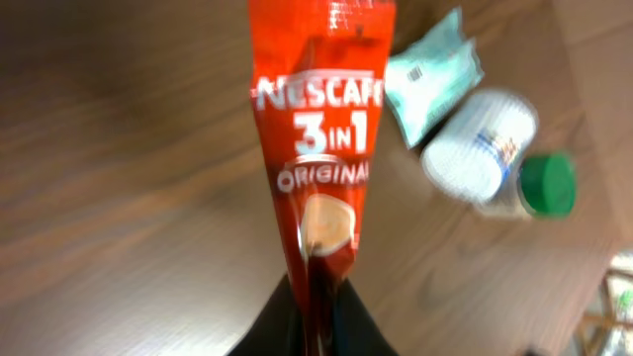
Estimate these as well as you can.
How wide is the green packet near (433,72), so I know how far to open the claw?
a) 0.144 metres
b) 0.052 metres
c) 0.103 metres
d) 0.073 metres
d
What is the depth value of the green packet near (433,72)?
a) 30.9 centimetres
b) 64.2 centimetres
a
